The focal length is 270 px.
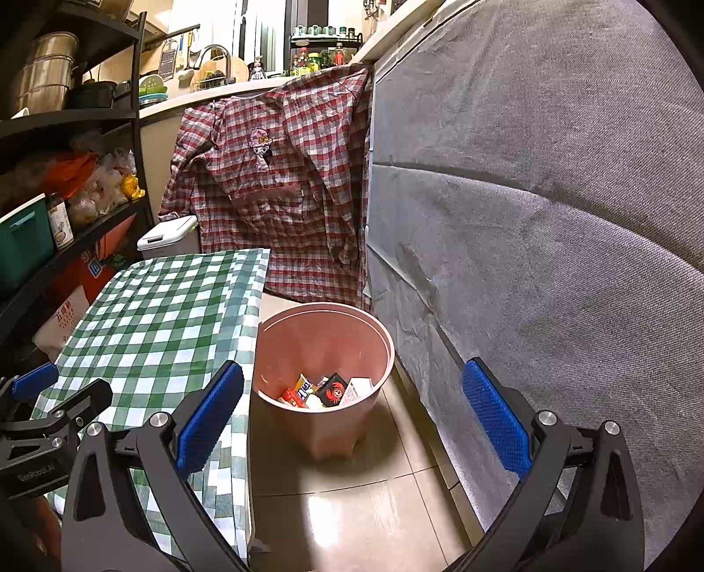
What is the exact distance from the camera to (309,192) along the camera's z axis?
763 millimetres

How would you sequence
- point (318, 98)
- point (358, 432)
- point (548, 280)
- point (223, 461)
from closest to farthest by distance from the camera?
point (548, 280) → point (223, 461) → point (358, 432) → point (318, 98)

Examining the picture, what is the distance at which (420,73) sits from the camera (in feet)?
0.912

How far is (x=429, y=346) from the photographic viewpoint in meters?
0.381

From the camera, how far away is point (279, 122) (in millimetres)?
696

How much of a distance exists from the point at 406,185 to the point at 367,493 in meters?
0.584

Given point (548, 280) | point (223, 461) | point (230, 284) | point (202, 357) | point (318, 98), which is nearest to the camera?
point (548, 280)

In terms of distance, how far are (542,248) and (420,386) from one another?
0.300 m

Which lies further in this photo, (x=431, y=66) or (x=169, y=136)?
(x=169, y=136)

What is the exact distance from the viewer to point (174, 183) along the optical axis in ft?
2.583

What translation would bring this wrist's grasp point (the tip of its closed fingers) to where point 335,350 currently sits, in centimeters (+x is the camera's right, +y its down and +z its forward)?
(-3.7, 9.4, 43.4)

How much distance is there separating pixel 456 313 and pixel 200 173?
3.178 ft

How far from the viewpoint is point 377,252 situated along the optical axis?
0.580 meters

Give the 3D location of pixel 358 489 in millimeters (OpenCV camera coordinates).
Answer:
(13, 410, 441)

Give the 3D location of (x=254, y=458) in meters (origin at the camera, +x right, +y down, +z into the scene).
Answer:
(-0.215, 0.373, 0.481)

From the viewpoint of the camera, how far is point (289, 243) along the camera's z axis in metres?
0.919

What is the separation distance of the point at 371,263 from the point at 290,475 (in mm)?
513

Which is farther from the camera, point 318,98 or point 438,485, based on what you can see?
point 318,98

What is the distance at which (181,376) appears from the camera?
0.316 metres

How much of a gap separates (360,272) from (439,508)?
0.639 m

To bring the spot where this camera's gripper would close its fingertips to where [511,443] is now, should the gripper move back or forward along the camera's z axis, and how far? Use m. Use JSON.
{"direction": "back", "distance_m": 0.063}

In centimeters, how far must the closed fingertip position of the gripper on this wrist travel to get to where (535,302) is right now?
15.0

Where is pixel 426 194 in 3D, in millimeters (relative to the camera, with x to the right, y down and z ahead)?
(101, -128, 341)

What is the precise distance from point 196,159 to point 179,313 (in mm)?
643

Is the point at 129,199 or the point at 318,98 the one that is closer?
the point at 318,98

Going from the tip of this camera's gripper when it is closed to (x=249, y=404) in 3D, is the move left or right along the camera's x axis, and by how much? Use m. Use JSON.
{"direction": "left", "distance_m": 0.127}

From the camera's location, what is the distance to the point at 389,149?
1.489ft
